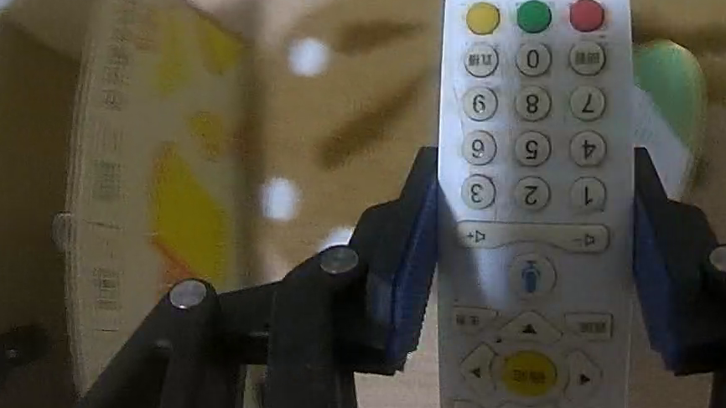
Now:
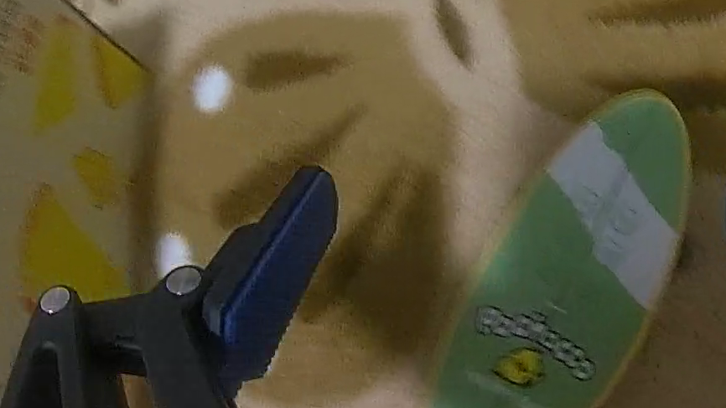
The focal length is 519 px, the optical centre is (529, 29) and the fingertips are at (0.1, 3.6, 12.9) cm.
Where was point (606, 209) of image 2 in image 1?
[634, 135]
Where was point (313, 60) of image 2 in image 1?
[397, 27]
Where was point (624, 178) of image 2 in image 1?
[649, 110]
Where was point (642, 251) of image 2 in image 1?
[664, 167]
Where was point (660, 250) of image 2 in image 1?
[679, 169]
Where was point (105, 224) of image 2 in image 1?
[216, 173]
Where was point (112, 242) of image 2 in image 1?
[223, 188]
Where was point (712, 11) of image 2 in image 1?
out of view
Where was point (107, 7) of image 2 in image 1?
out of view
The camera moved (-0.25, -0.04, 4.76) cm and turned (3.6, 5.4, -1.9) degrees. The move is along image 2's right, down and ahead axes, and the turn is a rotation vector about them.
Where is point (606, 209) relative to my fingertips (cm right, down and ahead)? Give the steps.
Match in image 1: (634, 135)
Lens distortion: too large to triangulate
Depth ~ 15.3 cm
Right of the camera ~ 2.4 cm
Down from the camera ~ 5.6 cm
From the fingertips = (right, down, depth) - fingertips = (2.4, 5.6, 15.3) - (0.1, 3.6, 12.9) = (2.3, 2.0, 2.4) cm
Between the fingers? no
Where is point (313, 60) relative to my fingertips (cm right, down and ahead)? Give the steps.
Match in image 1: (397, 27)
Lens distortion: too large to triangulate
Depth ~ 20.0 cm
Right of the camera ~ -8.9 cm
Down from the camera ~ 1.3 cm
From the fingertips = (right, down, depth) - fingertips = (-8.9, 1.3, 20.0) - (0.1, 3.6, 12.9) = (-9.0, -2.3, 7.1) cm
Between the fingers? no
